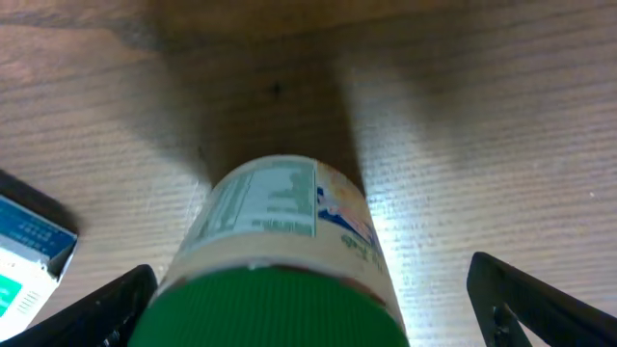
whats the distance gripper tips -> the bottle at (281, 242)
31 millimeters
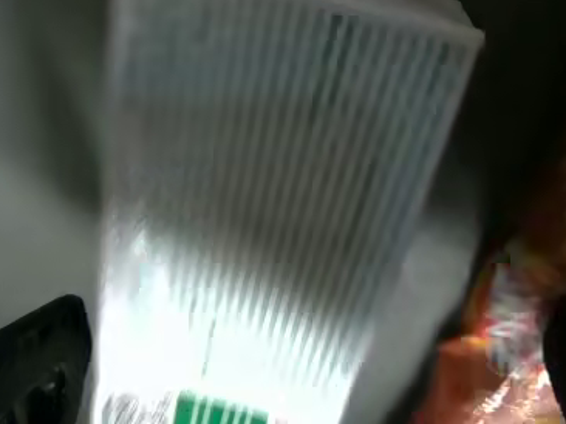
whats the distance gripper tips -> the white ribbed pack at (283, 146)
38 millimeters
